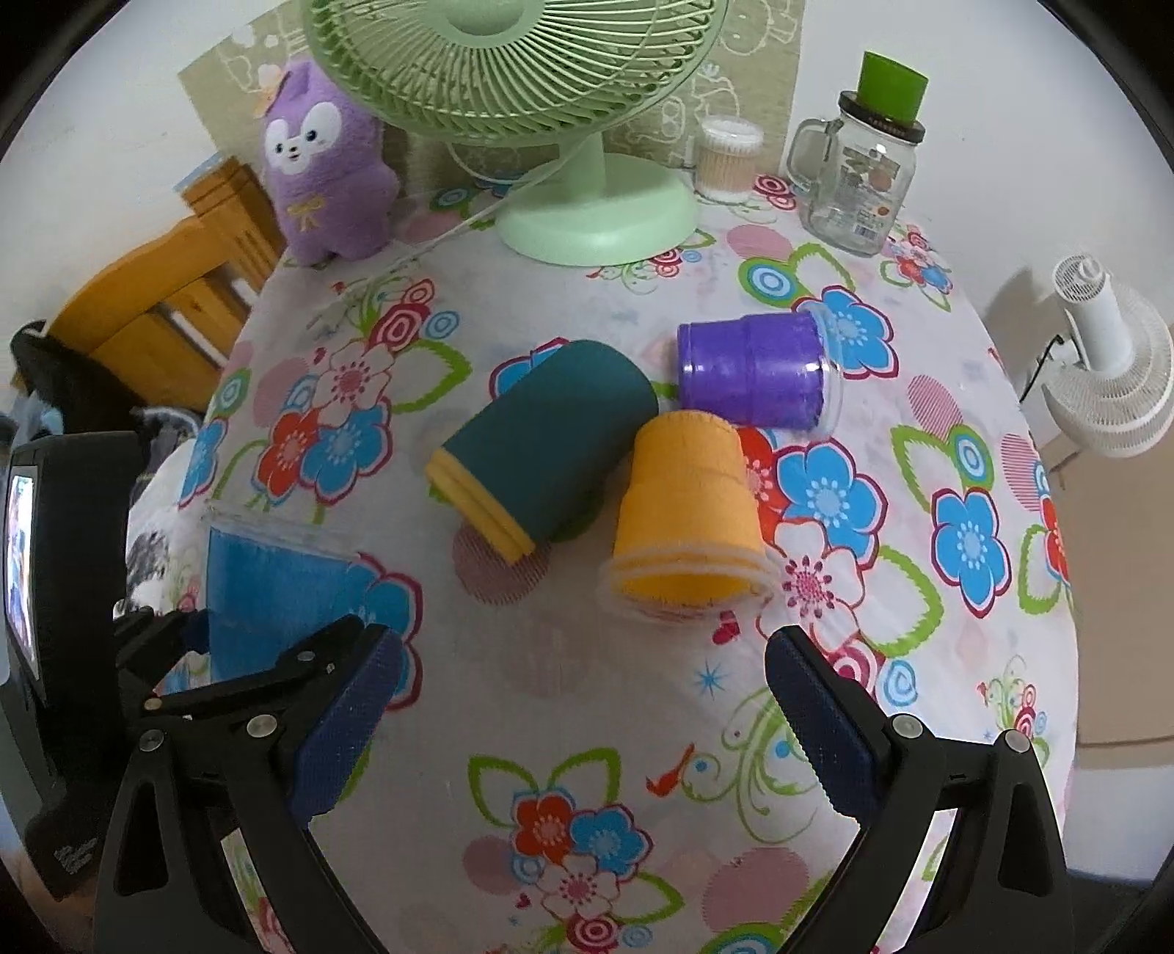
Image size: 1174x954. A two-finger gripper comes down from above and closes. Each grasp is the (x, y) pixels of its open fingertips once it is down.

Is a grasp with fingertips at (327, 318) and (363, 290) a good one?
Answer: No

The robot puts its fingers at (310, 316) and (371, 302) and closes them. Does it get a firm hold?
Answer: Yes

